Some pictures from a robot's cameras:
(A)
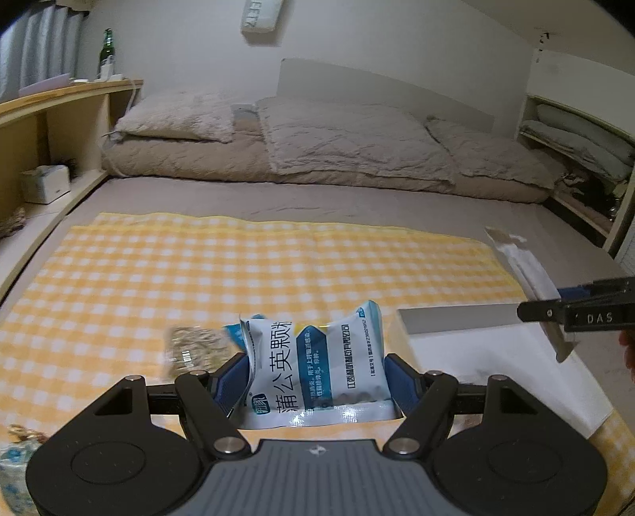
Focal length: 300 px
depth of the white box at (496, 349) ~16.1 in
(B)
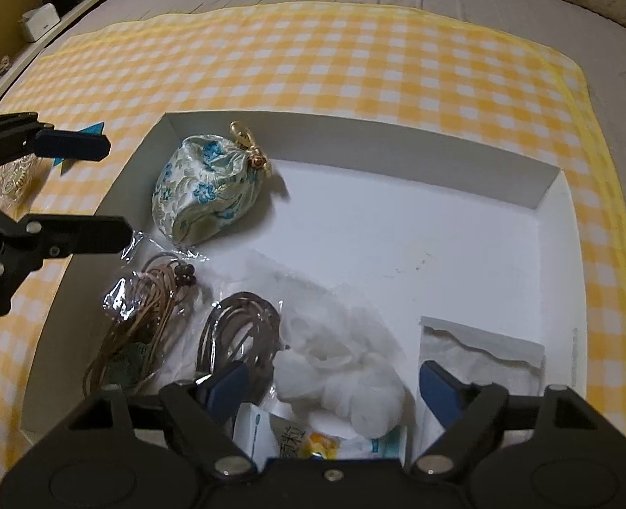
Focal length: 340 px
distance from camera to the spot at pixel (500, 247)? ~8.6 in
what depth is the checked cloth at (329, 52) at ~13.8 in
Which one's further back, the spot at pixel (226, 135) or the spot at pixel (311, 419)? the spot at pixel (226, 135)
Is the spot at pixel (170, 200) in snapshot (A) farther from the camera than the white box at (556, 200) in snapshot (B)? yes
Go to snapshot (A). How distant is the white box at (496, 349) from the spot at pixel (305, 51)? ~47.7 in
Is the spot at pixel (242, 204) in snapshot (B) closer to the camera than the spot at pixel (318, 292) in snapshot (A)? yes
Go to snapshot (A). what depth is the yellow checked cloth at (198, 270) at ~18.1 in
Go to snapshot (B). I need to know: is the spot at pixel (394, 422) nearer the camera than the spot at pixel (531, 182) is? yes
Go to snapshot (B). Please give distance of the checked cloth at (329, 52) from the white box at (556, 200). ~11.5 in
